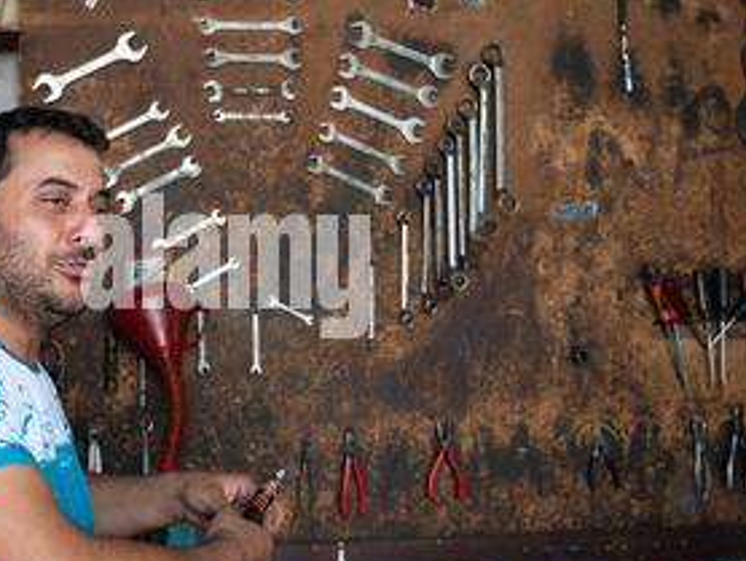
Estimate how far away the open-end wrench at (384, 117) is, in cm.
300.0
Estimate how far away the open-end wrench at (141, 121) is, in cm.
291.7
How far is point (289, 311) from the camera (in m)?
2.965
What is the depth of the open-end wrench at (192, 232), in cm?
292.4
